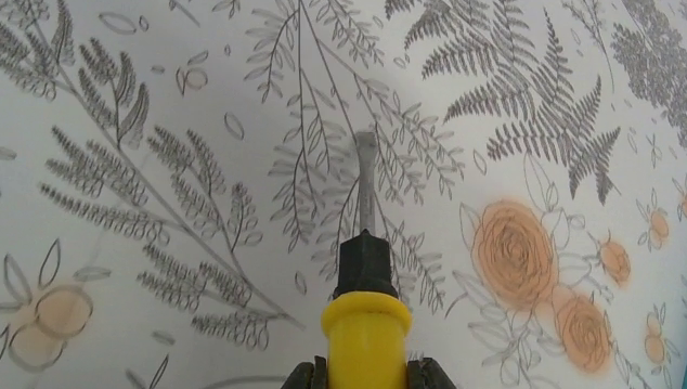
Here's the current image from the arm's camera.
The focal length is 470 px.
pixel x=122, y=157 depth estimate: 11.6 cm
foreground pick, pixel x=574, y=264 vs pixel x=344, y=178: Pixel x=344, y=178
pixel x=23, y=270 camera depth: 9.9 cm
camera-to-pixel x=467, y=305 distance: 14.8 cm
